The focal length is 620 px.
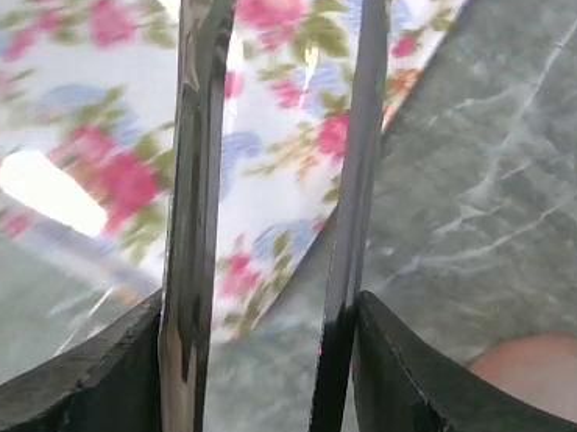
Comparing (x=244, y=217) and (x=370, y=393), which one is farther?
(x=244, y=217)

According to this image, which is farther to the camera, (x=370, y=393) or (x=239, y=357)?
(x=239, y=357)

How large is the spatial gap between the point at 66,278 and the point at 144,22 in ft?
0.366

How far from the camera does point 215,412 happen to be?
27.1 centimetres

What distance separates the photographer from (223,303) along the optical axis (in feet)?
0.857

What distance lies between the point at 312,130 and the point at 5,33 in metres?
0.129

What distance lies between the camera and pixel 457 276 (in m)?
0.267

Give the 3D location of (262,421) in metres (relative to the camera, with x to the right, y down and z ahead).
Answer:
(-0.012, 0.092, 0.272)

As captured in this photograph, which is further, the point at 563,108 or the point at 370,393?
the point at 563,108

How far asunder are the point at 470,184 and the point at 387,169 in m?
0.036

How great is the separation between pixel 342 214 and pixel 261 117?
0.170 feet

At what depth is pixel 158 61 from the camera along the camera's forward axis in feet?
0.812

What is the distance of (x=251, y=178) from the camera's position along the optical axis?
0.837ft

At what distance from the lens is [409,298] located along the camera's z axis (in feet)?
0.878

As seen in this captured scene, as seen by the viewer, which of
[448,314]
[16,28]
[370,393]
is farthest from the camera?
[448,314]

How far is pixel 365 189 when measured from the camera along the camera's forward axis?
0.257 m

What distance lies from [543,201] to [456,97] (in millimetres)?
59

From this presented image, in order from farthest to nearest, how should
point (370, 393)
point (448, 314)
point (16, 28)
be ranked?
point (448, 314) → point (16, 28) → point (370, 393)

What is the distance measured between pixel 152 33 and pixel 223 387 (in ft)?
0.502

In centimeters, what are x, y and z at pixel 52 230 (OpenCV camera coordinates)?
(-9.9, 0.6, 25.6)

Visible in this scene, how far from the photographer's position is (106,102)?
0.249m

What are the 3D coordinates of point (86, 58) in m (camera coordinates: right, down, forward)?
(-0.081, -0.063, 0.246)

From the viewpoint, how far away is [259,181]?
0.838 feet
